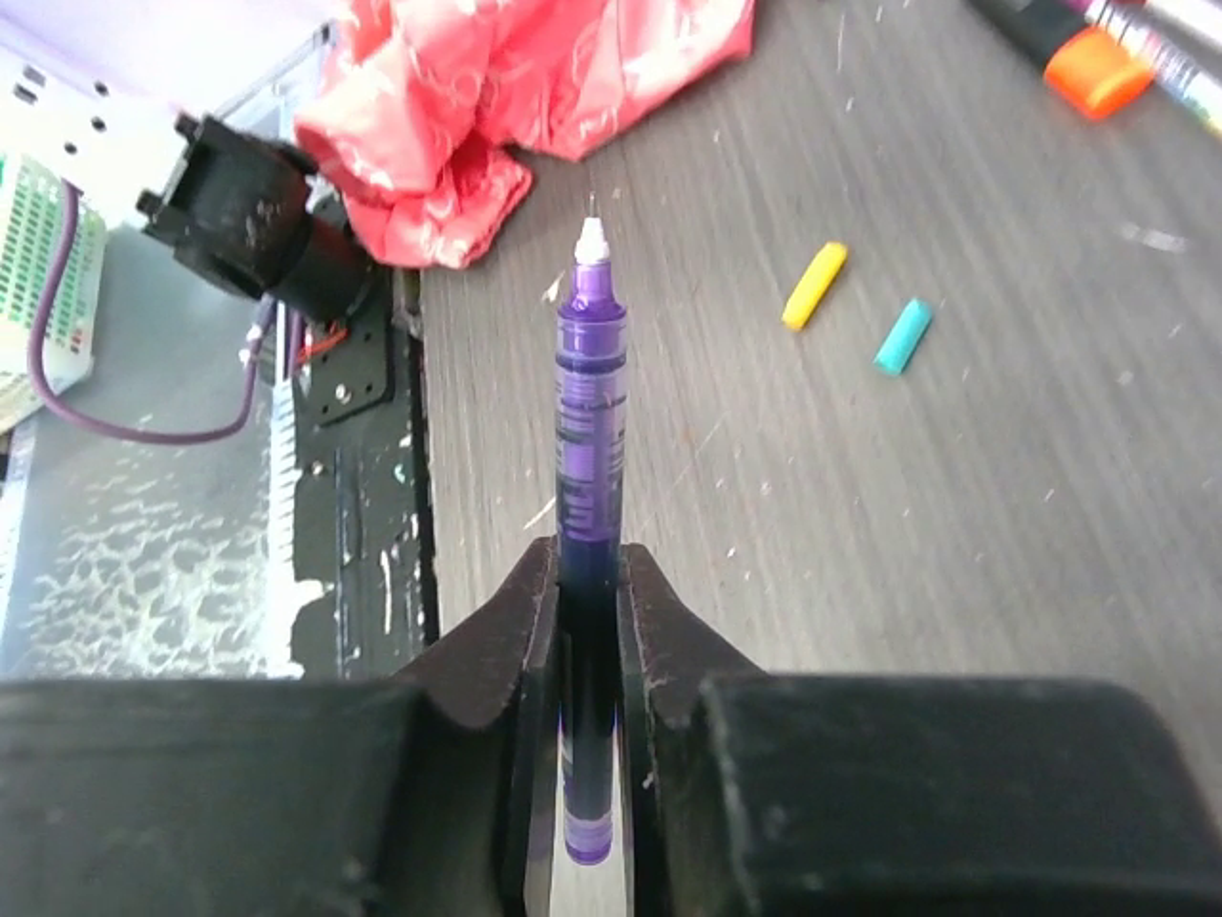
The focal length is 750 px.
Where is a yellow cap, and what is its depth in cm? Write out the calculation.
Pixel: (804, 300)
Endpoints: (788, 325), (840, 243)
Span in pixels = sqrt((840 - 788)^2 + (325 - 243)^2) = 97 px
Actual span ≈ 4.6 cm
Distance = focal length * actual span / span in pixels = 750 * 4.6 / 97 = 35.6 cm
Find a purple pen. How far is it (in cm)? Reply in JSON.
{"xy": [592, 323], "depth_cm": 9.7}
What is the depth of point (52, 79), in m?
0.357
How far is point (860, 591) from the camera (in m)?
0.316
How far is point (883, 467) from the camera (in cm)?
32.6
